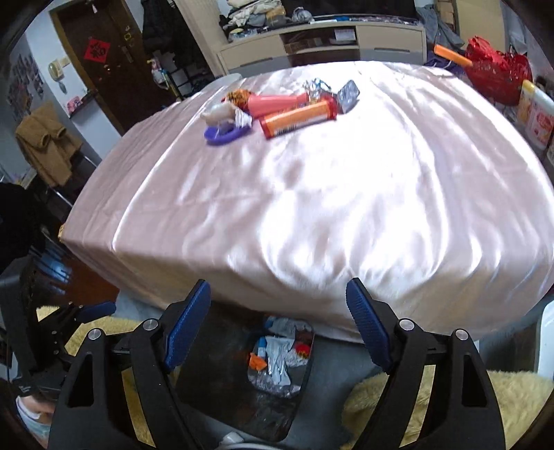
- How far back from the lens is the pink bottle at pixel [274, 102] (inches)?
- 10.9 in
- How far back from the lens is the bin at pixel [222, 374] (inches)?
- 14.4 in
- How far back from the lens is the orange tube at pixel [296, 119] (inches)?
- 9.3 in
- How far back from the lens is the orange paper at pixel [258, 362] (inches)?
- 16.8 in
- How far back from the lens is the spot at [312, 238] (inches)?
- 6.3 in
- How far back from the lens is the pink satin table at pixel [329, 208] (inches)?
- 6.7 in
